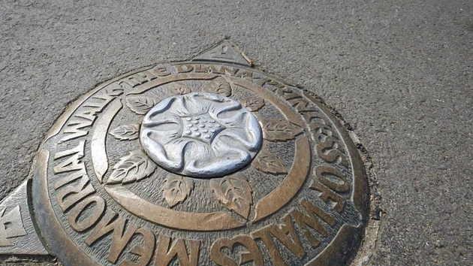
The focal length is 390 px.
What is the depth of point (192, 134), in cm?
67.4
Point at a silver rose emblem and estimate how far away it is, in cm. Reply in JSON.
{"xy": [201, 134], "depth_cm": 67.5}
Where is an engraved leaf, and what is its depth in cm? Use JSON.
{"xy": [131, 168], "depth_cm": 63.3}
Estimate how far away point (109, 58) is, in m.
0.946
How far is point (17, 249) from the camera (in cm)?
58.9
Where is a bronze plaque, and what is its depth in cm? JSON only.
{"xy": [198, 190], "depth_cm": 61.1}
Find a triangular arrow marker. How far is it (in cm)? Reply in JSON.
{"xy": [4, 230], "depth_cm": 60.6}
